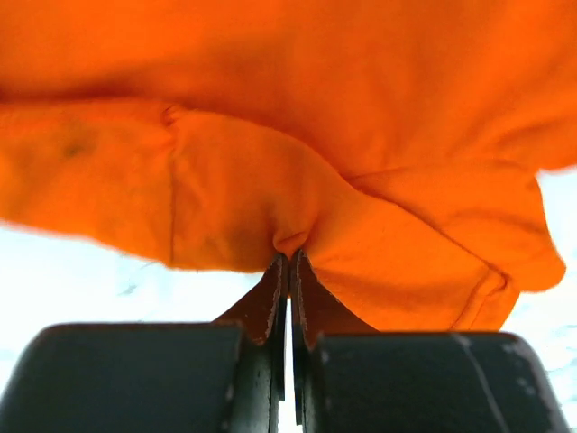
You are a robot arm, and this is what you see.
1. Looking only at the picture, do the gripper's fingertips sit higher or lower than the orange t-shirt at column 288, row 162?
lower
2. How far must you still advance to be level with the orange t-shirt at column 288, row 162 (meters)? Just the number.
0.017
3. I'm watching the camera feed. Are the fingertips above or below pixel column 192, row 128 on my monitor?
below
